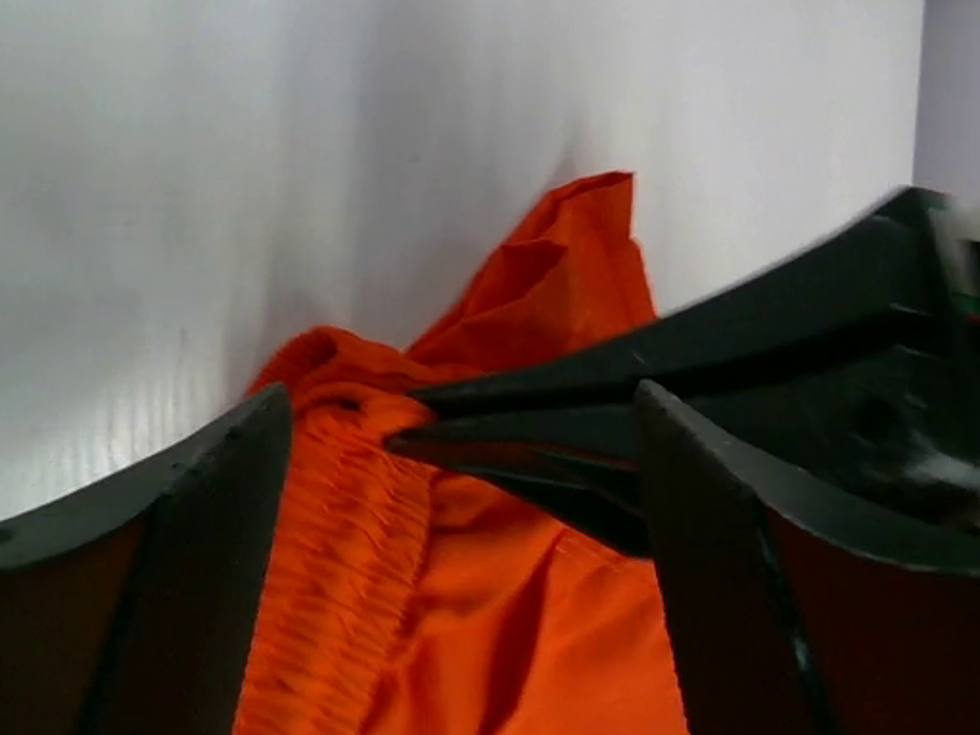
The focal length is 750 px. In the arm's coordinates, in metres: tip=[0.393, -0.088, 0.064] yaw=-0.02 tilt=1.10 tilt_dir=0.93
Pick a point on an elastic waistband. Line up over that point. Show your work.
Elastic waistband: pixel (350, 551)
Spot straight below the gripper: (311, 374)
Error right in the picture ≈ 0.009 m
Error up in the picture ≈ -0.046 m
Picture right, in the arm's axes = (cos(yaw), sin(yaw)) = (cos(-0.02), sin(-0.02)) = (1.000, -0.020)
Picture up, in the arm's axes = (-sin(yaw), cos(yaw)) = (0.020, 1.000)
Move = error right × picture right + error up × picture up = 0.009 × (1.000, -0.020) + (-0.046) × (0.020, 1.000) = (0.008, -0.046) m
Target = tip + move = (0.393, -0.088) + (0.008, -0.046) = (0.401, -0.134) m
Distance to move = √(0.008² + (-0.046)²) = 0.047 m
Lined up before the move (within 0.02 m)? 0.047 ≥ 0.02, so no
